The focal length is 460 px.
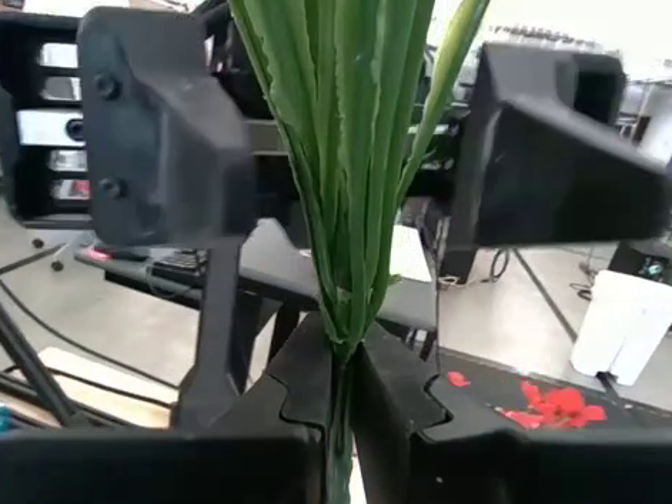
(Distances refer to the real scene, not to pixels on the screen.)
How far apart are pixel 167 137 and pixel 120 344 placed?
2.36m

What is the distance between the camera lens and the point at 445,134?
14.9cm

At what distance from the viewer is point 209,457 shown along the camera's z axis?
33 mm

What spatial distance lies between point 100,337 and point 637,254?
15.817 feet

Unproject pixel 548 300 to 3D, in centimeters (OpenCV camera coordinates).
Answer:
(180.9, 41.7, 410.5)

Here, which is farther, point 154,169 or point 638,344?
point 638,344

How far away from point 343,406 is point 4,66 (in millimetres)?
122

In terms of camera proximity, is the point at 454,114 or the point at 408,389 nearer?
the point at 408,389

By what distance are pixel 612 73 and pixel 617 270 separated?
541.3cm

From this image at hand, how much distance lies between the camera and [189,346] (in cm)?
231.7

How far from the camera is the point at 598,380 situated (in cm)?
298.7

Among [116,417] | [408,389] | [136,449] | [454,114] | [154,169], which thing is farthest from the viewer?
[116,417]

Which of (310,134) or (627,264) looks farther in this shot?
(627,264)

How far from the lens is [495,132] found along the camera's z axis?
0.12 metres

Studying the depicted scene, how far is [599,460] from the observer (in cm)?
3.5

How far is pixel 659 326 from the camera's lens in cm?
283.7

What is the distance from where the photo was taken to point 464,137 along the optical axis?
138 millimetres

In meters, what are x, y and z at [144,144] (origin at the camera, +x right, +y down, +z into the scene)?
(-0.047, -0.026, 0.109)

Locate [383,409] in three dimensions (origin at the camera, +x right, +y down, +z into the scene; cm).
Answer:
(0.7, 2.3, 6.9)

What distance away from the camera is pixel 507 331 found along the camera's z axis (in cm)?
335.5

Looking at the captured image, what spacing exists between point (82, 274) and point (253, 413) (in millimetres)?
3122

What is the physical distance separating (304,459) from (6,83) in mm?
133

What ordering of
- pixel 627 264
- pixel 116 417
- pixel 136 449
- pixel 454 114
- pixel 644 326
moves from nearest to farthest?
1. pixel 136 449
2. pixel 454 114
3. pixel 116 417
4. pixel 644 326
5. pixel 627 264
